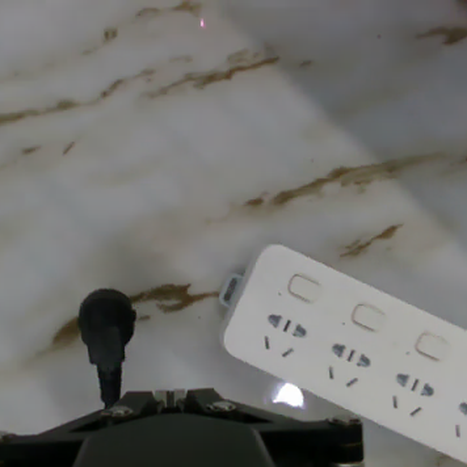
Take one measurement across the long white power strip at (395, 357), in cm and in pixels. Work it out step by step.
Actual span ≈ 7.1 cm
Opposite edges: (368, 417), (418, 309)
Apparent span = √((418 - 368)² + (417 - 309)²) = 119 px
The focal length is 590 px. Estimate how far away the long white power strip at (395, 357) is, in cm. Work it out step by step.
Distance from the camera = focal length × actual span / apparent span = 590 × 7.1 / 119 = 35.2 cm
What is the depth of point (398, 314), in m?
0.357
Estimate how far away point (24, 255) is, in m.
0.378
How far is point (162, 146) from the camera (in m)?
0.383
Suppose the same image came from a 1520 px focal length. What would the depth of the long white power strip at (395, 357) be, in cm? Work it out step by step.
Distance from the camera = focal length × actual span / apparent span = 1520 × 7.1 / 119 = 90.7 cm
